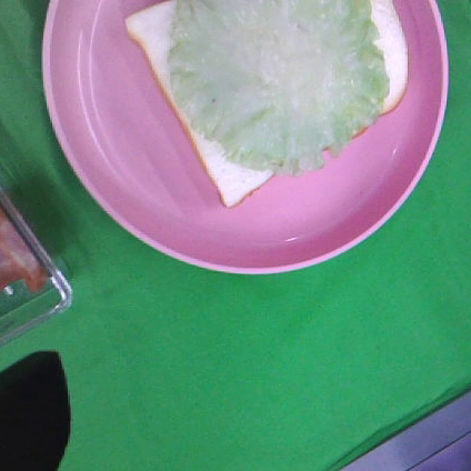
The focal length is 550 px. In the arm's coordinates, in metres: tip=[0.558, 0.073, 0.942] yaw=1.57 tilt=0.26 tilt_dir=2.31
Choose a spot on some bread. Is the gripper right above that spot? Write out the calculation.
Bread: at (232, 178)
Where the gripper would land: (211, 231)
Offset right in the image: about 0.010 m
Offset up in the image: about 0.031 m
Image right, in the arm's axes = (cos(yaw), sin(yaw)) = (cos(1.57), sin(1.57)) = (0.001, 1.000)
Image up, in the arm's axes = (-sin(yaw), cos(yaw)) = (-1.000, 0.001)
Move = offset right * image right + offset up * image up = 0.010 * (0.001, 1.000) + 0.031 * (-1.000, 0.001) = (-0.031, 0.010) m
Target = tip + move = (0.558, 0.073) + (-0.031, 0.010) = (0.527, 0.083) m
Distance to move = sqrt((-0.031)^2 + 0.010^2) = 0.033 m
Lined up (within 0.02 m)? 0.033 >= 0.02, so no
